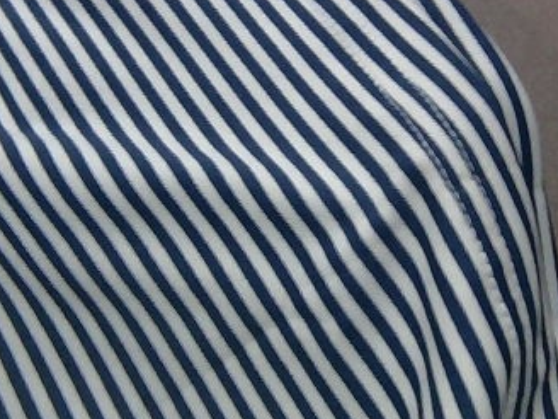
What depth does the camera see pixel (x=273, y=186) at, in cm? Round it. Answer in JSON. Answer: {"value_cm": 19}
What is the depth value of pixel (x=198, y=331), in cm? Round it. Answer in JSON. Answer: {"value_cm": 19}
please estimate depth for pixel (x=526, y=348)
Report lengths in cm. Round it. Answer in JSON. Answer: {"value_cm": 16}
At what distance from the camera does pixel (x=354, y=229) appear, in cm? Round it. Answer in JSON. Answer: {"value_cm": 18}
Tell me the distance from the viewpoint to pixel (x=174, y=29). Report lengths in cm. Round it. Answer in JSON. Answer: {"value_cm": 21}
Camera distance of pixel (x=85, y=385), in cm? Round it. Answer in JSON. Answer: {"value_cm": 19}
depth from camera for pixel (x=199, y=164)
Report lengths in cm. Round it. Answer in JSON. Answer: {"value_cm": 19}
